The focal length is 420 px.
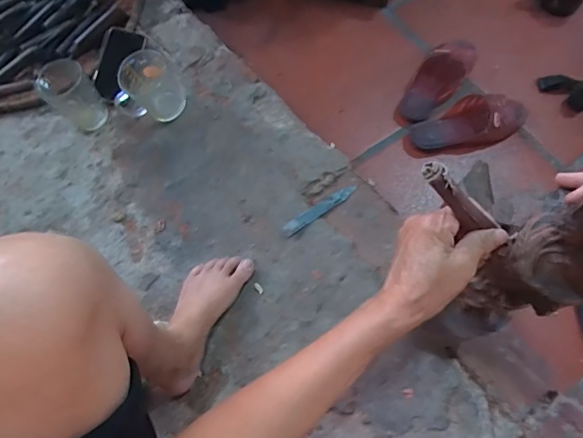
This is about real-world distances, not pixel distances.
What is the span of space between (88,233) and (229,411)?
46.8cm

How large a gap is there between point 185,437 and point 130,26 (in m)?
0.730

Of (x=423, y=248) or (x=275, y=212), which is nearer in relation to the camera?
(x=423, y=248)

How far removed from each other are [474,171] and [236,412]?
23.36 inches

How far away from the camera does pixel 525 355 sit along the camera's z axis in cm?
62.5

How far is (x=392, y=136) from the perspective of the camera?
2.744 ft

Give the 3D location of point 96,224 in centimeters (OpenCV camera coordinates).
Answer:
(-33.1, 0.9, 69.2)

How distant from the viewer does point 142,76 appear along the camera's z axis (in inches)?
28.53

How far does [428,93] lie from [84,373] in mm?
773

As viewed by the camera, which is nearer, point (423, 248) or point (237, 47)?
point (423, 248)

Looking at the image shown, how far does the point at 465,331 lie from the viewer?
1.642 feet

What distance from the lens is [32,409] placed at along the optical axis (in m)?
0.222

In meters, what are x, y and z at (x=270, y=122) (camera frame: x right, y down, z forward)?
(-0.038, -0.169, 0.735)

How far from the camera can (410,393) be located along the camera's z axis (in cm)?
60.2

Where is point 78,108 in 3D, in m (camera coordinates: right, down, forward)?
(-0.360, -0.186, 0.691)

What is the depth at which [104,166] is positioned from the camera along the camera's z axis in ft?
2.359

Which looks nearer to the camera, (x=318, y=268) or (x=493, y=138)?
(x=318, y=268)

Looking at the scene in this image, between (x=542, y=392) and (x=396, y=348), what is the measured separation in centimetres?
21.2

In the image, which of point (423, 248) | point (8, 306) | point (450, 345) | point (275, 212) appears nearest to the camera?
point (8, 306)

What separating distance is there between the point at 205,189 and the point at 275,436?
0.452 m

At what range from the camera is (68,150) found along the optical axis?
73.5 centimetres

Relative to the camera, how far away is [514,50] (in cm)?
86.4

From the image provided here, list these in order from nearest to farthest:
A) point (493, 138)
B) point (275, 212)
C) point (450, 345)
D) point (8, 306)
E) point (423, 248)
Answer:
point (8, 306) < point (423, 248) < point (450, 345) < point (275, 212) < point (493, 138)
